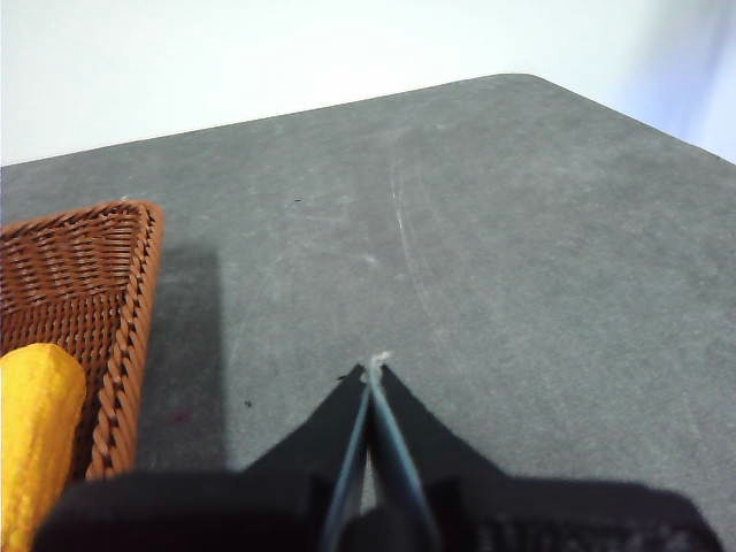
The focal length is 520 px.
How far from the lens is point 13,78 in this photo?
61.4 cm

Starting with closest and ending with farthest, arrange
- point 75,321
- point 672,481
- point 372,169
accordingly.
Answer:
point 672,481
point 75,321
point 372,169

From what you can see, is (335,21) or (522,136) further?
(335,21)

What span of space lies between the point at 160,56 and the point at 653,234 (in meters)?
0.59

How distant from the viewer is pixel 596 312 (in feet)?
1.03

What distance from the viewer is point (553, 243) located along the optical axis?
1.253 feet

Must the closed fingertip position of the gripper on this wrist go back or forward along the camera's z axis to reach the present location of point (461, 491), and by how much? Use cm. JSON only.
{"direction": "back", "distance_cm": 7.8}

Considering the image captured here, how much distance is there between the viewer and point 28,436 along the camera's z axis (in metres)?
0.22

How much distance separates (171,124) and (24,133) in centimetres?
17.6

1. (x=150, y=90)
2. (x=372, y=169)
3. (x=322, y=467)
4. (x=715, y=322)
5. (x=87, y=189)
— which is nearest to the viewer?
(x=322, y=467)

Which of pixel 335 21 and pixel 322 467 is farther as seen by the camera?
pixel 335 21

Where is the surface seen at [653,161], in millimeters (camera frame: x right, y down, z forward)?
(250, -102, 471)

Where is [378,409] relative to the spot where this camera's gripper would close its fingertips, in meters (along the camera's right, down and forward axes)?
(0.001, 0.002, -0.026)

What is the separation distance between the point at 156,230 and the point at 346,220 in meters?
0.16

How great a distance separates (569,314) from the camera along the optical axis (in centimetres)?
31.6

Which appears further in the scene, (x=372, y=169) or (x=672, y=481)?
(x=372, y=169)

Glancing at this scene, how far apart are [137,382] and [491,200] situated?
12.41 inches

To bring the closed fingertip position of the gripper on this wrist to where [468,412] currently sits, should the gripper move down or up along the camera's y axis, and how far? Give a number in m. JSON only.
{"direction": "down", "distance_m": 0.044}

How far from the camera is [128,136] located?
683 millimetres

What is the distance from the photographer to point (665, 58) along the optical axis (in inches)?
29.81

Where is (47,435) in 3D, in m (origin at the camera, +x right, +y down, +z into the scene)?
(-0.145, 0.071, 0.229)

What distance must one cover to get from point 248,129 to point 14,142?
291 mm

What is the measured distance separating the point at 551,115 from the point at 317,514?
612 millimetres

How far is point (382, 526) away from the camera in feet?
0.23

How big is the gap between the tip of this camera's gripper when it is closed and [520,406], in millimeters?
154

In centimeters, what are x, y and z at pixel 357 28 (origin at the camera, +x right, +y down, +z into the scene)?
(-2.6, -32.0, 67.5)

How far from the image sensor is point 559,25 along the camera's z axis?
72.3 cm
